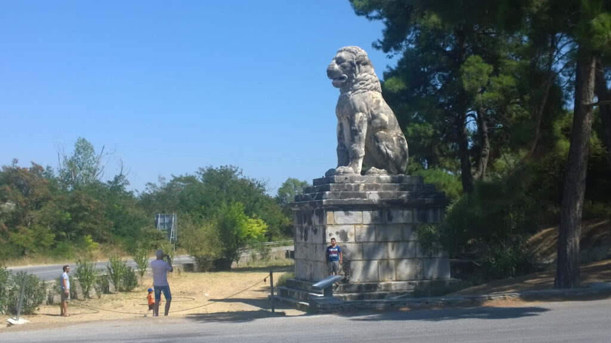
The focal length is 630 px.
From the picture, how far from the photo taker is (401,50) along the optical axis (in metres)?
20.6

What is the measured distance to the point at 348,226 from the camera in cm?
1206

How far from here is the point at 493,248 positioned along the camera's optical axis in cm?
1330

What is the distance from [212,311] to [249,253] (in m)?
18.1

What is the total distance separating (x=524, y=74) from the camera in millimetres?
11211

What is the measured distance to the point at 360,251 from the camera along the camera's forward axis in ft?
39.7

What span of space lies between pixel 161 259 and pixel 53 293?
15.3 ft

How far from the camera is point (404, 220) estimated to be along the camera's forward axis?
1246cm

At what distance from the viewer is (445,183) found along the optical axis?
2030cm

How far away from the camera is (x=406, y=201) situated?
12383 millimetres

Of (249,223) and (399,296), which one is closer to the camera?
(399,296)

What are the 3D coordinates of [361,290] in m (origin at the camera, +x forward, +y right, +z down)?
(11.88, 1.05, 2.24)

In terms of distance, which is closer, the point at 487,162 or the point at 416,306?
the point at 416,306

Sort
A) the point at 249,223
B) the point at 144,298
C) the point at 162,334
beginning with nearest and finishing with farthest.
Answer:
the point at 162,334 < the point at 144,298 < the point at 249,223

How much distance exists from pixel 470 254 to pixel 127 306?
811cm

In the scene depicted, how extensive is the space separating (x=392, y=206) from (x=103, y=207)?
27615mm

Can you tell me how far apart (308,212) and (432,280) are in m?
2.79

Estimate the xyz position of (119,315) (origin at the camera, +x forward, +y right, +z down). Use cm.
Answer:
(1301, -383, 296)

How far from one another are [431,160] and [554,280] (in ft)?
33.4

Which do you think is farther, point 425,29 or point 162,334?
point 425,29

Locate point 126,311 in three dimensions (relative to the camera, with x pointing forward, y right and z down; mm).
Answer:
(13734, -3872, 3032)

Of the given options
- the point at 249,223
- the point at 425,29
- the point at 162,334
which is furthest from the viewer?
the point at 249,223

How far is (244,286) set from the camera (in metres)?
18.8
